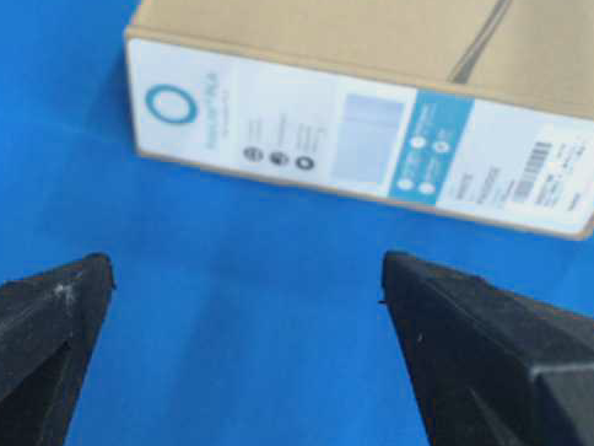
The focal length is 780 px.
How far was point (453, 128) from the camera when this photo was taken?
0.310 metres

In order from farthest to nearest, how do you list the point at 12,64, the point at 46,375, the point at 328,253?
the point at 12,64, the point at 328,253, the point at 46,375

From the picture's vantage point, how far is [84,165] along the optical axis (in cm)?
34.6

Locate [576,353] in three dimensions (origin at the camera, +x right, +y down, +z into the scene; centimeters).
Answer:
(3.6, 1.7, 10.1)

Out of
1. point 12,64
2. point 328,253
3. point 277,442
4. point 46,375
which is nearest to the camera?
point 46,375

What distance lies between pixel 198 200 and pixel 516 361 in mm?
254

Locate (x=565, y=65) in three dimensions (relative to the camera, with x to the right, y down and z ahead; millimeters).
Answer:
(104, -61, 309)

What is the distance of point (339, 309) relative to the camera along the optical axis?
0.315 meters

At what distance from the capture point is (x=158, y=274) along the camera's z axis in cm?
31.5

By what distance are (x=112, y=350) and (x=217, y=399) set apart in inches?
1.76

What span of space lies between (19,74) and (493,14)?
8.78 inches

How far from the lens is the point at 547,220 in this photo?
0.341 m

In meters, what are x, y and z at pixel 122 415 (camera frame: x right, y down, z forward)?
(-0.063, 0.069, 0.276)

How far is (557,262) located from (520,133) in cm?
6.7

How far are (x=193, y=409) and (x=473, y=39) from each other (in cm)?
18.0

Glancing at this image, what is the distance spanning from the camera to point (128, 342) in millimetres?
295

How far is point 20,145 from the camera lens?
1.145 ft

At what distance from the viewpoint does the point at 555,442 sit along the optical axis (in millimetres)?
90

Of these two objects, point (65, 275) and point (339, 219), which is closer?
point (65, 275)

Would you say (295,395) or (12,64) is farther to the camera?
(12,64)

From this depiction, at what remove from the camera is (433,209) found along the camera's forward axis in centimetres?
34.9

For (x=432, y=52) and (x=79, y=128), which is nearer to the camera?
(x=432, y=52)
